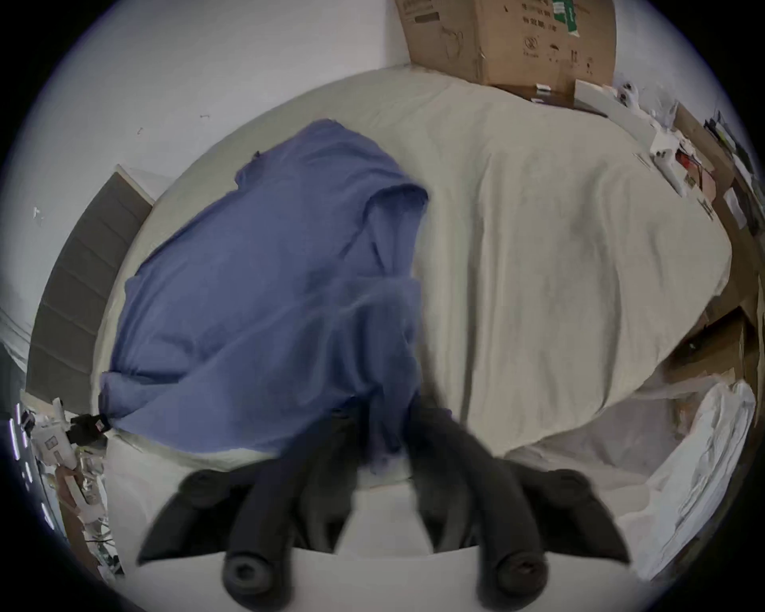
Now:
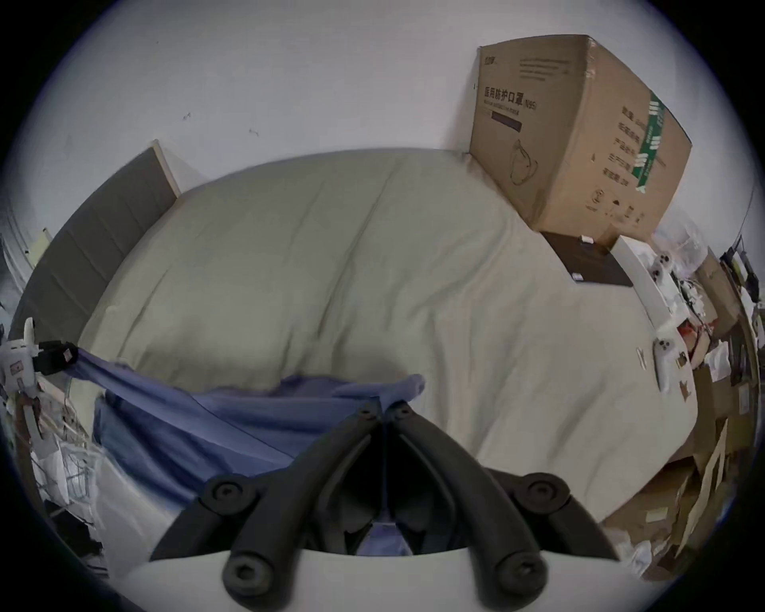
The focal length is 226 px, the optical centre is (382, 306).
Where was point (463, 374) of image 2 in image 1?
[430, 153]
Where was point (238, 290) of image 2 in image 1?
[209, 204]
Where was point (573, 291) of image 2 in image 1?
[535, 107]
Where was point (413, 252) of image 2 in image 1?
[361, 113]
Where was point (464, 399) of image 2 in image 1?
[438, 167]
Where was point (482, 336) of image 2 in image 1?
[442, 131]
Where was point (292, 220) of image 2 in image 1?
[252, 147]
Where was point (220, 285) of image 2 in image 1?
[195, 212]
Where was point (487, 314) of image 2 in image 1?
[443, 121]
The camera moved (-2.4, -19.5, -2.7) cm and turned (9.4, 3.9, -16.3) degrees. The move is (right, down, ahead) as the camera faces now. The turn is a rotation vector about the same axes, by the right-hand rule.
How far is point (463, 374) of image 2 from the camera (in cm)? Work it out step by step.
Same point in image 1: (430, 153)
Lens distortion: too large to triangulate
Depth ≈ 26.0 cm
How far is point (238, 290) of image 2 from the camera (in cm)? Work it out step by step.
Same point in image 1: (209, 204)
Lens distortion: too large to triangulate
Depth ≈ 35.2 cm
